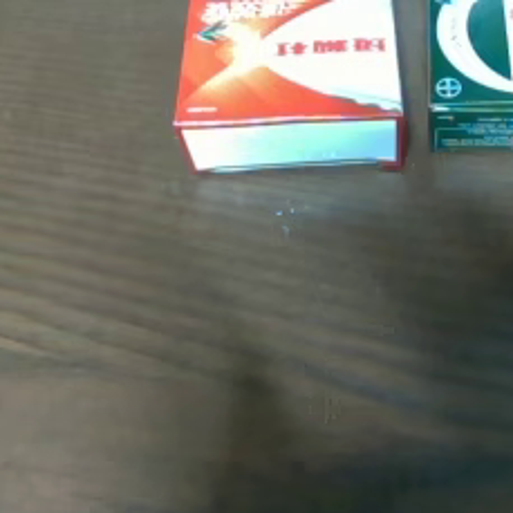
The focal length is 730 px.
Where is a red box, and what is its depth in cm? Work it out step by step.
Position in the image: (292, 101)
Endpoints: (185, 52), (395, 47)
Span in the image = sqrt((395 - 185)^2 + (52 - 47)^2) = 210 px
Actual span ≈ 6.9 cm
Depth = focal length * actual span / span in the image = 730 * 6.9 / 210 = 24.0 cm
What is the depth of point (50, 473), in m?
0.197
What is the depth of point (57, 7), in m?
0.304
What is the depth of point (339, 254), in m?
0.226
